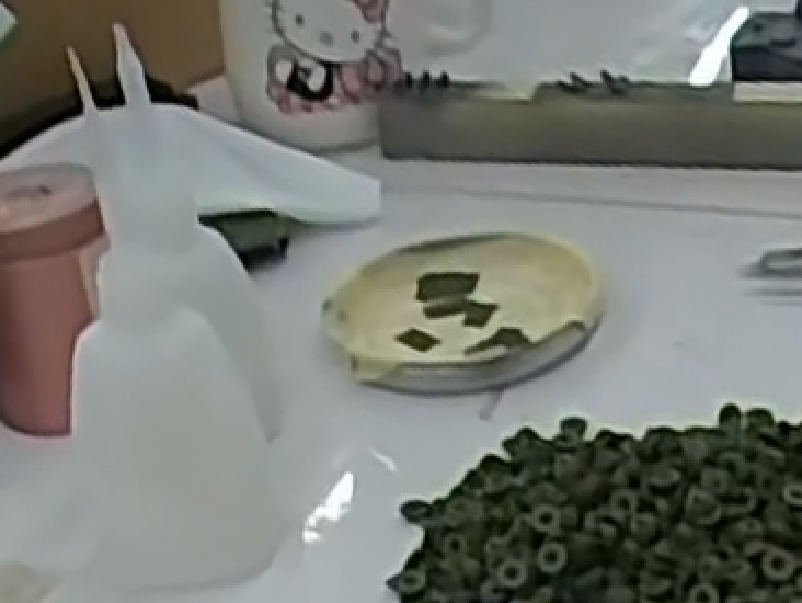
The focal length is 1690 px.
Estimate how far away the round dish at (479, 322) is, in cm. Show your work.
Edges: (324, 330), (602, 287)
True span ≈ 8.3 cm
Span in pixels = √((602 - 324)² + (330 - 287)²) = 281 px
Depth = focal length × true span / span in pixels = 1690 × 8.3 / 281 = 49.9 cm
